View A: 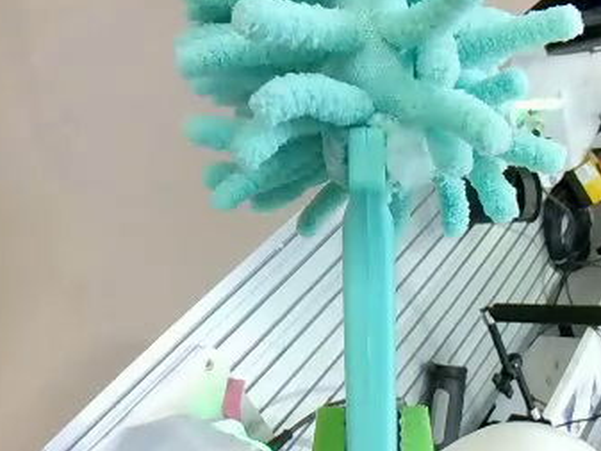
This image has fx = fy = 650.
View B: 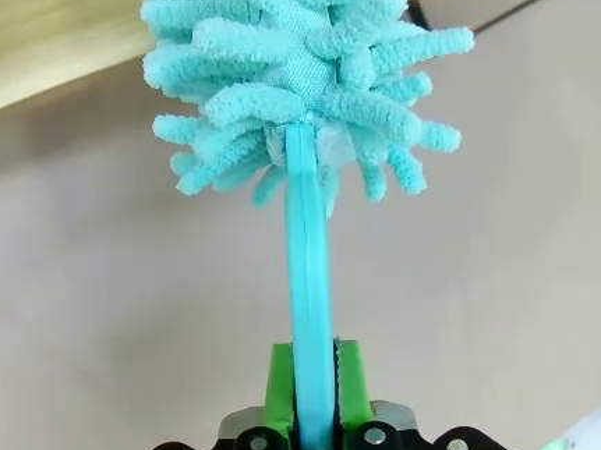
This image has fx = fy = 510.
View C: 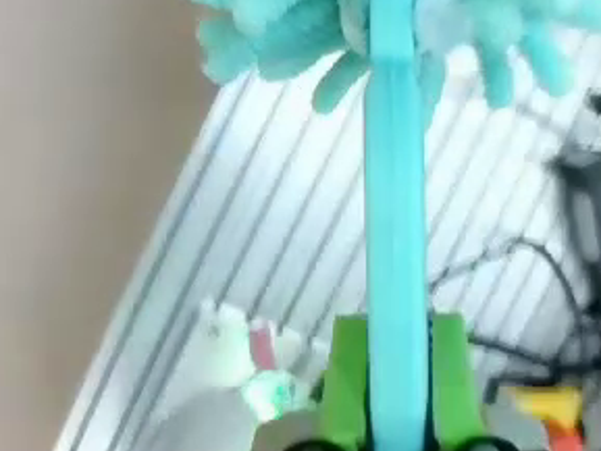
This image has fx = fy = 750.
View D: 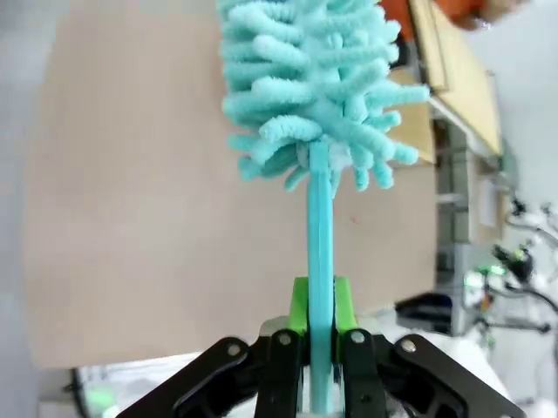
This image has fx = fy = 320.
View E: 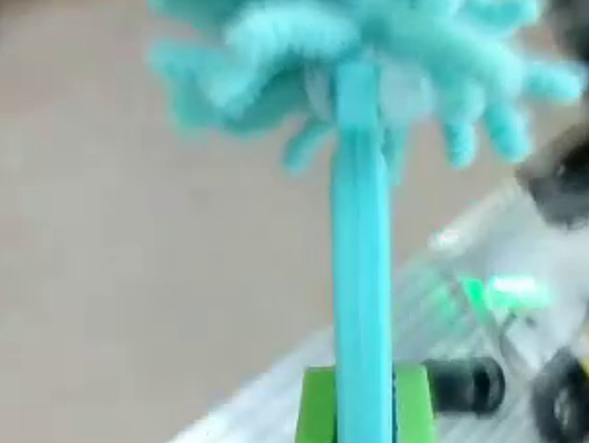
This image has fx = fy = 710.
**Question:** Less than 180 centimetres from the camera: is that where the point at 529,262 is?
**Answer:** yep

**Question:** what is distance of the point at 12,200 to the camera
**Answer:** 53.6 centimetres

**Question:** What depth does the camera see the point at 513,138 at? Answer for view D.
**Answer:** 284.9 centimetres

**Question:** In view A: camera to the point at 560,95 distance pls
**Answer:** 92.9 centimetres

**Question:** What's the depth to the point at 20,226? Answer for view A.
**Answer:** 36.3 centimetres

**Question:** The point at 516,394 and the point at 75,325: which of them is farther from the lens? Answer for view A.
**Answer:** the point at 516,394

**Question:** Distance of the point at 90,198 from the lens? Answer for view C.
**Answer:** 41.9 centimetres

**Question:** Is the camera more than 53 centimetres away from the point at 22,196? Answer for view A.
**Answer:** nope

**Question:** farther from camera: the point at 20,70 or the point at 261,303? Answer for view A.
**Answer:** the point at 261,303

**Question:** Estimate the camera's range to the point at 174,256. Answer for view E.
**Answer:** 61.0 centimetres

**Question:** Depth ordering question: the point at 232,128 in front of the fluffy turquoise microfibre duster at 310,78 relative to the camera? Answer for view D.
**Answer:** nope

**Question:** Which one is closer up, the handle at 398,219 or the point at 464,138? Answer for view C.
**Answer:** the handle at 398,219

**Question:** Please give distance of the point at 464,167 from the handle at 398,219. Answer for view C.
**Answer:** 54.3 centimetres

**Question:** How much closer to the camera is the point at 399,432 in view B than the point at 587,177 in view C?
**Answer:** 56.0 centimetres

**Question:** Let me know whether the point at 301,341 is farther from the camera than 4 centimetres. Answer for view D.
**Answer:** yep

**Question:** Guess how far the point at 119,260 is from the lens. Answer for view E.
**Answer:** 58.0 centimetres

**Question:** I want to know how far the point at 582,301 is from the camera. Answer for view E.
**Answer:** 95.7 centimetres

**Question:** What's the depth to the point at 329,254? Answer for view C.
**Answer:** 62.8 centimetres

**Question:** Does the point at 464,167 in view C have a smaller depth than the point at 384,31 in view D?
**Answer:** nope

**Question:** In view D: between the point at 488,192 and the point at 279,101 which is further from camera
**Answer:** the point at 488,192

